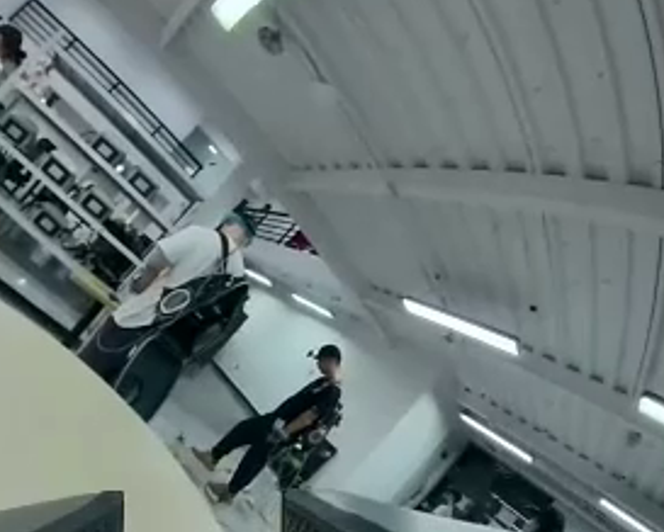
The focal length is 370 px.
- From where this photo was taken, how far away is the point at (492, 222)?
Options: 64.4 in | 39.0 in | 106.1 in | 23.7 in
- 106.1 in
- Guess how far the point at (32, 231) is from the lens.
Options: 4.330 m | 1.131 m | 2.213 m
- 2.213 m
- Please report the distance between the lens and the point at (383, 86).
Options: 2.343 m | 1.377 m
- 2.343 m
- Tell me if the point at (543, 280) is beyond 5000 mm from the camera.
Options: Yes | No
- No
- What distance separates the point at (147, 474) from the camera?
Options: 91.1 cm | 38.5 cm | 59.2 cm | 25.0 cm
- 59.2 cm
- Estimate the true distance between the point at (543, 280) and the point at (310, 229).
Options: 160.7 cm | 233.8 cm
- 233.8 cm
